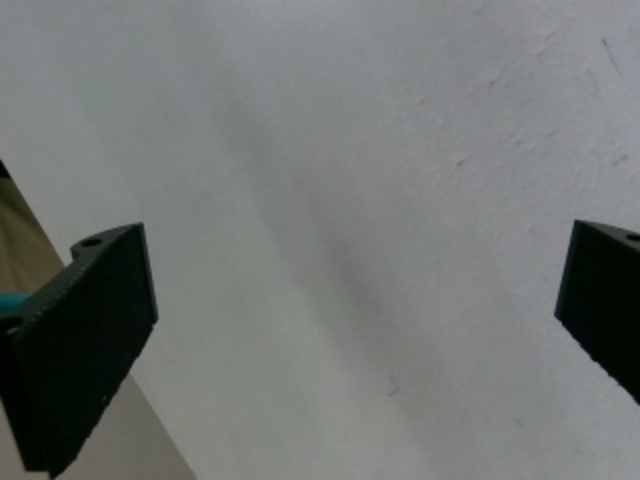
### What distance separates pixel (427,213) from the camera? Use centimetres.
17.6 cm.

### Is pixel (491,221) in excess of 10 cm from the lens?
Yes.

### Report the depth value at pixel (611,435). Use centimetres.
17.9 cm.

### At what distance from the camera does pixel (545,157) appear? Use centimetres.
17.1 cm.

